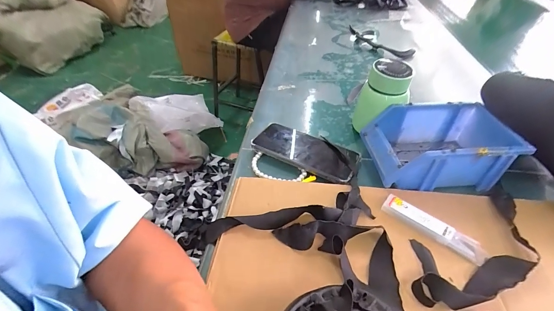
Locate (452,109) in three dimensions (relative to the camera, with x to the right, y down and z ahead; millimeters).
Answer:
(277, -71, 414)

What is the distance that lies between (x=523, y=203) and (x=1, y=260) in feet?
1.716

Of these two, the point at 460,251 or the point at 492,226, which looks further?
the point at 492,226

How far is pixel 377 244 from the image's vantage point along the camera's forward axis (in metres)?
0.303

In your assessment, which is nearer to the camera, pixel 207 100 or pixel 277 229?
pixel 277 229

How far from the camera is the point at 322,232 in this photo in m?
0.309

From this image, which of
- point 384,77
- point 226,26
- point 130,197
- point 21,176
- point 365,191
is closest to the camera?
point 21,176

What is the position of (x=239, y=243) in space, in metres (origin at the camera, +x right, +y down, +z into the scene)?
(-0.044, 0.103, 0.312)

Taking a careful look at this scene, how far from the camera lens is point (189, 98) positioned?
1799 millimetres

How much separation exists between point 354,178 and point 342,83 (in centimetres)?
32.8

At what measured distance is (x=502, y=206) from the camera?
1.097 feet

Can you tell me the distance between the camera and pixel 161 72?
248.5 centimetres

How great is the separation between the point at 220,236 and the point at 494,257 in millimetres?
308

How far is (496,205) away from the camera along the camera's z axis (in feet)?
1.108

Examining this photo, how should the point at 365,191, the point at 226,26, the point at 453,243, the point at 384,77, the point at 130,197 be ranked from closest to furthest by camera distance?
the point at 130,197 < the point at 453,243 < the point at 365,191 < the point at 384,77 < the point at 226,26

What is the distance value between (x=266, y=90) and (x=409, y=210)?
39.3cm

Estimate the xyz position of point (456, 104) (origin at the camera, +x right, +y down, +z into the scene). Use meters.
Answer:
(0.279, -0.079, 0.409)

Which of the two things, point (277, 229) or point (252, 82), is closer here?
point (277, 229)

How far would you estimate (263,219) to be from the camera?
318mm

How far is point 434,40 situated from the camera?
105.0 cm

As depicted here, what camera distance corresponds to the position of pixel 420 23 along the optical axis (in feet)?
3.322

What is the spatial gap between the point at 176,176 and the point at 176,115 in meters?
0.375

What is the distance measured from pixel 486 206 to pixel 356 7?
113.0cm
